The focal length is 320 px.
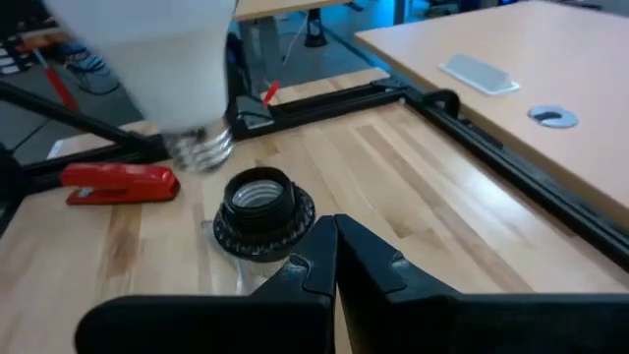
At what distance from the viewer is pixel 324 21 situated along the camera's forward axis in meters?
3.62

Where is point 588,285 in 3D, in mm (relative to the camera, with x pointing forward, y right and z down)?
(334, 290, 119)

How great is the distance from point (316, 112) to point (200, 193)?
0.28 metres

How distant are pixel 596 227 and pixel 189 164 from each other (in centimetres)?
45.7

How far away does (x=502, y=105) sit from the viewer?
0.62 meters

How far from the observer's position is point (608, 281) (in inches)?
13.20

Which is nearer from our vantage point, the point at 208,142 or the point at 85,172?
the point at 208,142

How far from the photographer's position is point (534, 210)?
16.46 inches

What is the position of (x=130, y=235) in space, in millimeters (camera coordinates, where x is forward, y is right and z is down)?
(446, -256, 88)

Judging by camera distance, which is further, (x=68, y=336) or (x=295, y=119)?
(x=295, y=119)

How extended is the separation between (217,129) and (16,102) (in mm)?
518

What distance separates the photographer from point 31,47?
156.8 centimetres

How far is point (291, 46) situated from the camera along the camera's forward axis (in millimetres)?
3238

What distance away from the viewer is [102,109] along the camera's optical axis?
2.32 metres

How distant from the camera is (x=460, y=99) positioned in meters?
0.65

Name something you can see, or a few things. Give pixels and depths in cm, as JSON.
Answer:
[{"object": "black socket", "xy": [263, 210], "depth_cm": 15.2}]

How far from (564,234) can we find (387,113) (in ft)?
1.18

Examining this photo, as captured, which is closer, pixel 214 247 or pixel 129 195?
pixel 214 247
